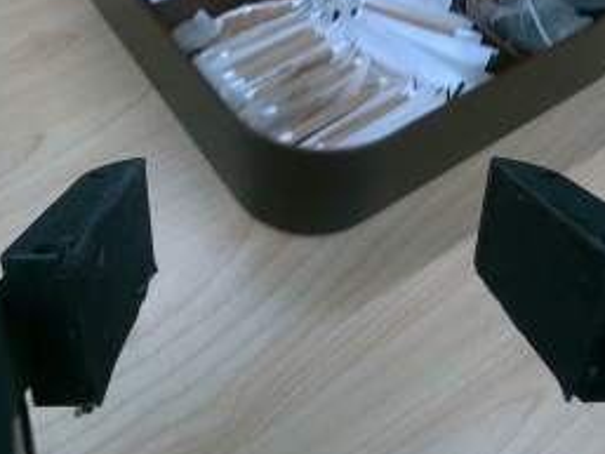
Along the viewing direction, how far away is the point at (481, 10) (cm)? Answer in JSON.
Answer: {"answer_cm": 23.2}
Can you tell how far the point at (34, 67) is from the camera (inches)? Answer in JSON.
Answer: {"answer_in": 10.8}
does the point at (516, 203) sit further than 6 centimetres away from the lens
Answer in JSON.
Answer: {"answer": true}
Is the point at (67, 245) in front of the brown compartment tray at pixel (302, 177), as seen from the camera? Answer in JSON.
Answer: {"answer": true}
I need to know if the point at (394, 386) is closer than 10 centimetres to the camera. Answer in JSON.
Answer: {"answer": false}
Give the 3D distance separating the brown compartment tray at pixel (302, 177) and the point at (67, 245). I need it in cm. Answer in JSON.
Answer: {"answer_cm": 12.2}
